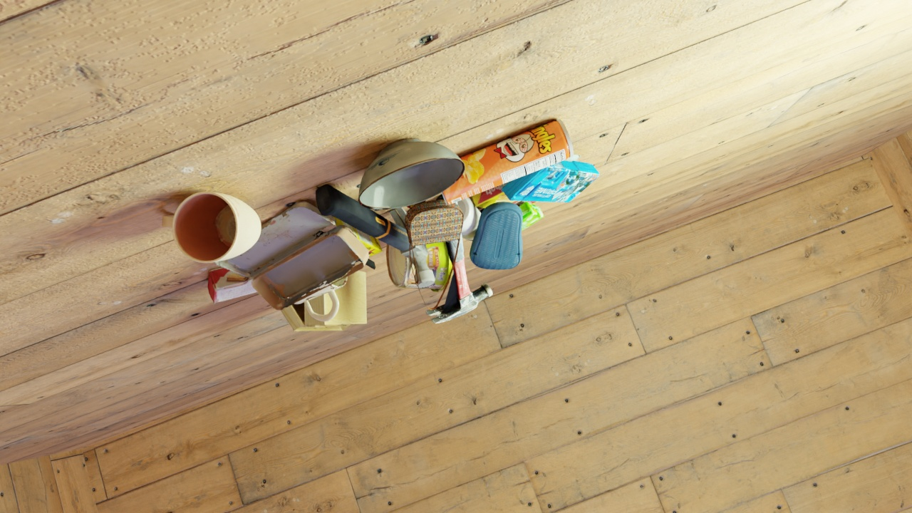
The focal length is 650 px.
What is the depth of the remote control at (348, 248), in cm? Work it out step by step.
Edges: (322, 235), (375, 267)
Real size across the line of sight ≈ 10.4 cm
Size in the image = √((375 - 322)² + (267 - 235)²) = 62 px
Depth = focal length · real size / size in the image = 650 · 10.4 / 62 = 109.0 cm
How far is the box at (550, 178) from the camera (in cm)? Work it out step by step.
Edges: (509, 199), (594, 166)
Real size across the line of sight ≈ 16.3 cm
Size in the image = √((594 - 509)² + (199 - 166)²) = 91 px
Depth = focal length · real size / size in the image = 650 · 16.3 / 91 = 116.4 cm
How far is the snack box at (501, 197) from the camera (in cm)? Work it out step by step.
Edges: (477, 207), (534, 201)
Real size across the line of sight ≈ 10.9 cm
Size in the image = √((534 - 477)² + (207 - 201)²) = 57 px
Depth = focal length · real size / size in the image = 650 · 10.9 / 57 = 124.3 cm
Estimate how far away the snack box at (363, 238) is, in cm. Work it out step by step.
Edges: (332, 217), (374, 255)
Real size across the line of sight ≈ 9.6 cm
Size in the image = √((374 - 332)² + (255 - 217)²) = 57 px
Depth = focal length · real size / size in the image = 650 · 9.6 / 57 = 109.5 cm
